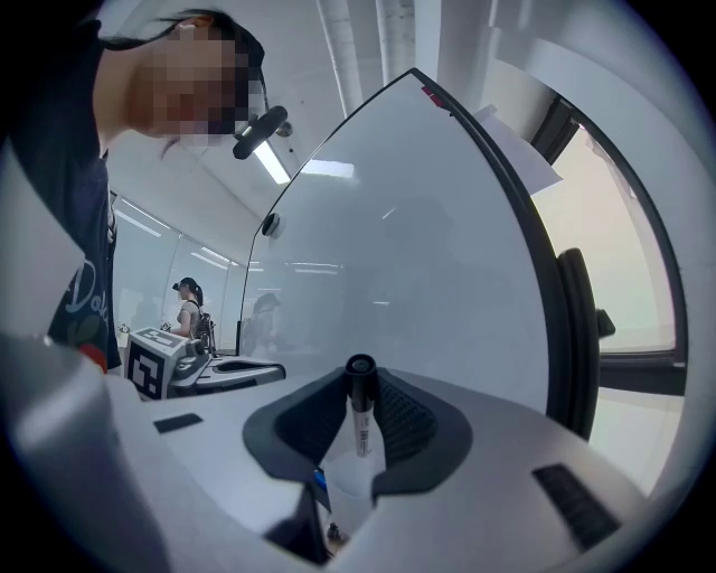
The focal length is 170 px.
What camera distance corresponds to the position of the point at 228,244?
2.620 metres

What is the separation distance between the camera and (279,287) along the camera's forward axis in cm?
46.8

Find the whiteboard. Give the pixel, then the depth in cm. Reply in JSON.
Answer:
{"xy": [425, 246], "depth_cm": 17.4}

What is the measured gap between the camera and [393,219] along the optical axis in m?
0.212

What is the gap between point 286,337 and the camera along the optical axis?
379 mm

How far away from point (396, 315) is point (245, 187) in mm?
3502

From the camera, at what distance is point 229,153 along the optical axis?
1715mm

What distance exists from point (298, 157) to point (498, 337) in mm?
2867

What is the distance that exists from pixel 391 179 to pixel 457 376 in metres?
0.266

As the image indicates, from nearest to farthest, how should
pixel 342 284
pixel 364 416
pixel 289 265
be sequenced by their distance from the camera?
pixel 364 416 < pixel 342 284 < pixel 289 265

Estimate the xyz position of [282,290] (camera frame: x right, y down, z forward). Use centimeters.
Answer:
(-21.4, 1.1, 44.1)

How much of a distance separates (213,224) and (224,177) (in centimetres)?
81.8

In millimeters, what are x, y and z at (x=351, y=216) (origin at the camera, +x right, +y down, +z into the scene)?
(-14, -120, 277)

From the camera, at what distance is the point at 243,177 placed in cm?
218.4

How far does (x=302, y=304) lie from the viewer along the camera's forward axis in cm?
34.6

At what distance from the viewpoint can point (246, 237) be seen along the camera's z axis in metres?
2.997

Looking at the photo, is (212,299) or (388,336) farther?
(212,299)
